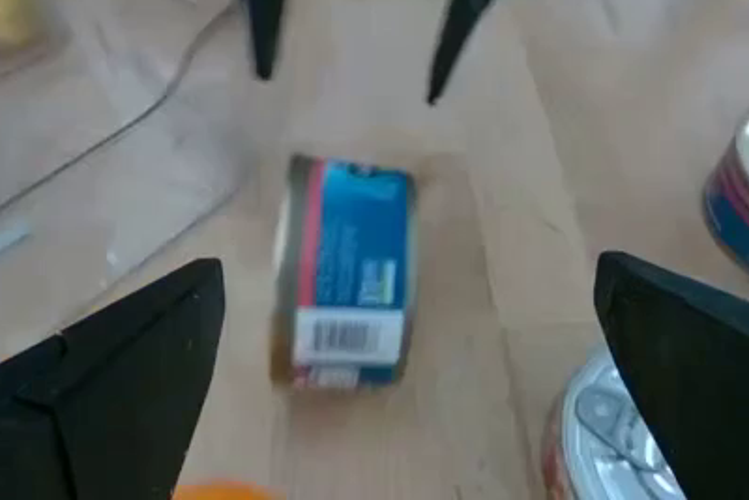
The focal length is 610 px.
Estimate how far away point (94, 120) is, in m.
0.331
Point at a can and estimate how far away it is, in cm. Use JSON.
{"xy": [351, 270], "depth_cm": 18.6}
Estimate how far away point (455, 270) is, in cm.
26.9
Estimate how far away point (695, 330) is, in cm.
8.0
